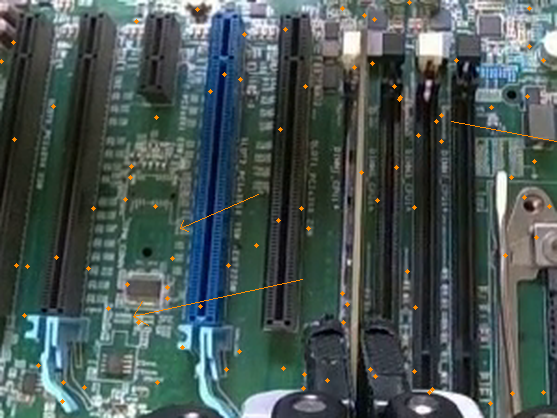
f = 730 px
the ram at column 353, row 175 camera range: 0.203 m
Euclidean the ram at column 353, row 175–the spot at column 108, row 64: 0.081 m
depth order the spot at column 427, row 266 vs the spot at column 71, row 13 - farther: the spot at column 71, row 13
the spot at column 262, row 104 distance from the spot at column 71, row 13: 0.069 m
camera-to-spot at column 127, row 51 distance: 0.221 m
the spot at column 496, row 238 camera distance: 0.196 m
